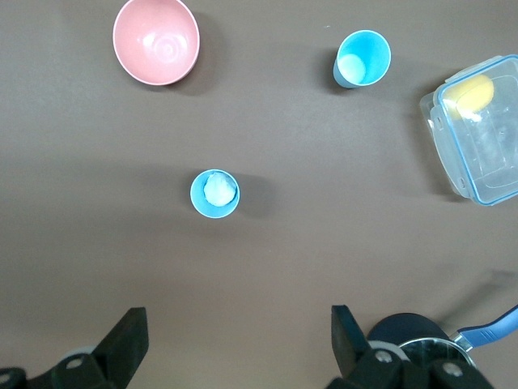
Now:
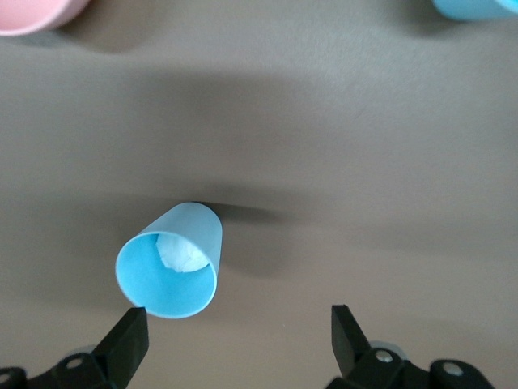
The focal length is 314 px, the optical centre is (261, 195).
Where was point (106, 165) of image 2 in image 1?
[178, 151]
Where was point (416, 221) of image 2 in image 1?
[339, 183]
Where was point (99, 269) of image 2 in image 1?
[162, 214]
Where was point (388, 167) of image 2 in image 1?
[323, 154]
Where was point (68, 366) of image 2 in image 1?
on the gripper
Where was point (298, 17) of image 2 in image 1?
[278, 84]
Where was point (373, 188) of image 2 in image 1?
[316, 165]
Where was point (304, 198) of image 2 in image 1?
[281, 170]
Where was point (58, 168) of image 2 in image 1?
[151, 152]
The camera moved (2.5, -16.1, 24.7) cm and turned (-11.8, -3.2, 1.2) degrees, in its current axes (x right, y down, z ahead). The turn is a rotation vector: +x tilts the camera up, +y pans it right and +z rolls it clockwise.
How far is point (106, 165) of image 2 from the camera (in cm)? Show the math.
Match in image 1: (178, 151)
Lens distortion: small
Without the rotation = (178, 151) rotated by (11.8, 3.2, -1.2) degrees = (191, 85)
Shift in x = 191 - 106 = 85 px
Pixels from centre = 191 - 261 = -70 px
Depth = (focal length · move right - pixels from centre · move ahead) / shift = (314 · 2.5 - (-70) · 24.7) / 85 = (785 - (-1729)) / 85 = 2514 / 85 = 29.6 cm
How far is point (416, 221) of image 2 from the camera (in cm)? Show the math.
Match in image 1: (339, 183)
Lens distortion: small
Without the rotation = (339, 183) rotated by (11.8, 3.2, -1.2) degrees = (360, 114)
Shift in y = 114 - 221 = -107 px
Pixels from centre = 114 - 195 = -81 px
Depth = (focal length · move down - pixels from centre · move ahead) / shift = (314 · (-16.1) - (-81) · 24.7) / (-107) = (-5055.4 - (-2000.7)) / (-107) = -3054.7 / (-107) = 28.5 cm
